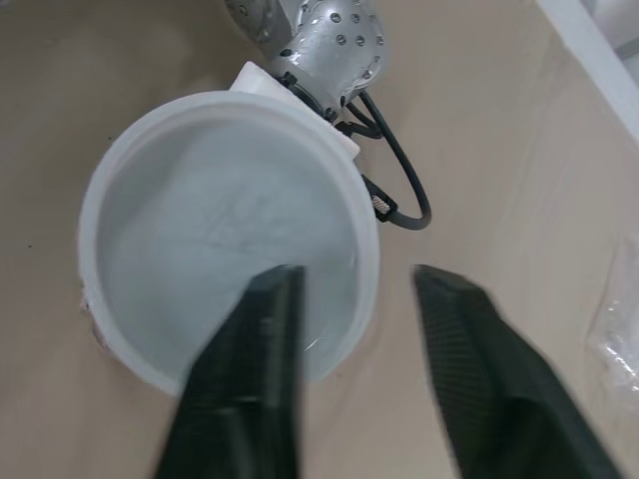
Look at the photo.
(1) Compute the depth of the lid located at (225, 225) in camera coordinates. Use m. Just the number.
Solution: 0.104
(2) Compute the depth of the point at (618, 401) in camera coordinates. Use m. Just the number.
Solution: 0.410
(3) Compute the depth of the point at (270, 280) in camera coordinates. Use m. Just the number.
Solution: 0.079
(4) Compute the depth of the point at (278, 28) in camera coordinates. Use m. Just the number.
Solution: 0.210
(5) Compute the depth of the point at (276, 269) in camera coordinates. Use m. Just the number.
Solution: 0.086
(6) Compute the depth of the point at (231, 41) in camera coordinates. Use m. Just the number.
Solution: 0.252
